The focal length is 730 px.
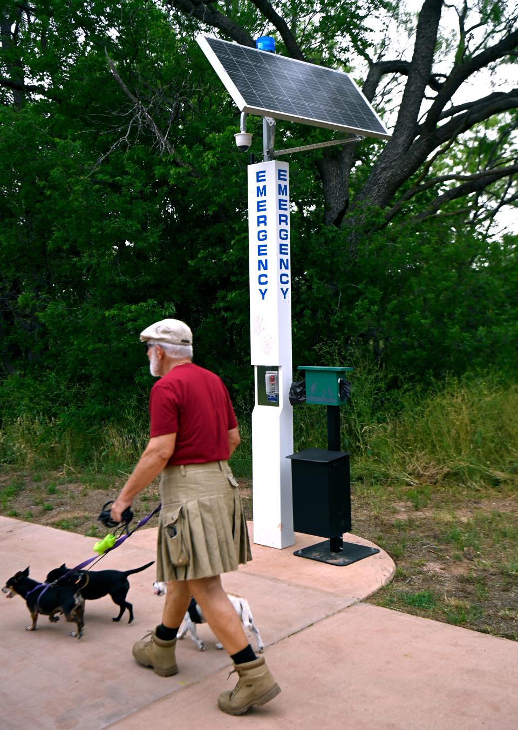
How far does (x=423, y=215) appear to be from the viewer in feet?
46.2

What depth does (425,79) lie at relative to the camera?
43.2 feet

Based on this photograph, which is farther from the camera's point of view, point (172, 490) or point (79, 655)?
point (79, 655)

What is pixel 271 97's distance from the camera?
5.98 m

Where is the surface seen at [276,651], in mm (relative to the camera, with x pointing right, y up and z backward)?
(99, -1620, -4105)

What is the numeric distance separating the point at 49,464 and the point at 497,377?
20.6 feet

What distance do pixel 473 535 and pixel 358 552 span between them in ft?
3.61

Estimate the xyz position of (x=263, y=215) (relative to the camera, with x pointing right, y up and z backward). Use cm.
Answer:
(3, 121, -590)

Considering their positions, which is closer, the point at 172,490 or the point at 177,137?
the point at 172,490

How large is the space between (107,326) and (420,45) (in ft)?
25.8

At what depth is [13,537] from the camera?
6707 millimetres

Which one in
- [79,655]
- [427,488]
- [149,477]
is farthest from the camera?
[427,488]

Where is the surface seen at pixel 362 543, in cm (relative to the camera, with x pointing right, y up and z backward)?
(86, -148, -604)

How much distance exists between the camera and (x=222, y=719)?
3395mm

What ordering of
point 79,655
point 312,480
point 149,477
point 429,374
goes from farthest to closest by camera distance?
point 429,374, point 312,480, point 79,655, point 149,477

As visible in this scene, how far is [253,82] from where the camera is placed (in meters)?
6.02

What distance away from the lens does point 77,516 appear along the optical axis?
744 centimetres

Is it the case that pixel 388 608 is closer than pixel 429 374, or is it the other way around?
pixel 388 608

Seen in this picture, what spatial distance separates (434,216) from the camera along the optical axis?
14.5m

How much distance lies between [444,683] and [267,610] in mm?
1338

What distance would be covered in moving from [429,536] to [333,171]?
7.79 metres

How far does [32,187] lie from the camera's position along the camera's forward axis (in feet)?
38.3

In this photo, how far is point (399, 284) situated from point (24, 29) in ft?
26.8
